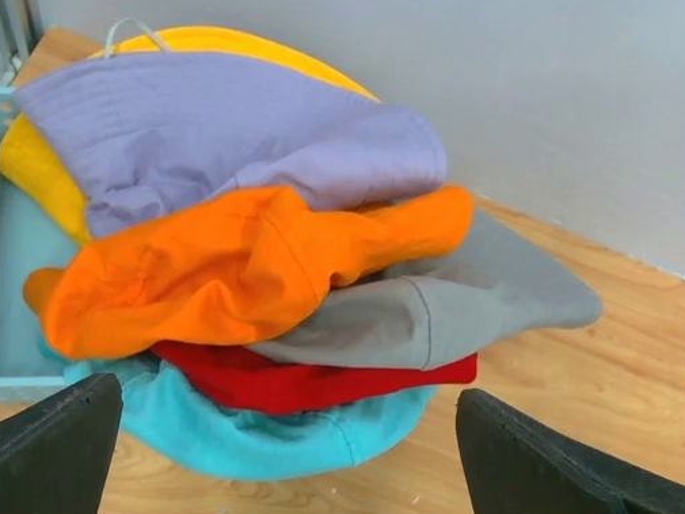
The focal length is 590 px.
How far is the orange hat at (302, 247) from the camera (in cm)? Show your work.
True size ≈ 26.0 cm
Edges: (45, 335), (466, 191)
Size in pixels = √((466 − 45)² + (335 − 191)²) = 445 px
Distance = focal length × true size ÷ size in pixels = 590 × 26.0 ÷ 445 = 34.5 cm
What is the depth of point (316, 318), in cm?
33.1
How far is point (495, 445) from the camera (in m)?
0.121
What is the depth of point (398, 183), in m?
0.352
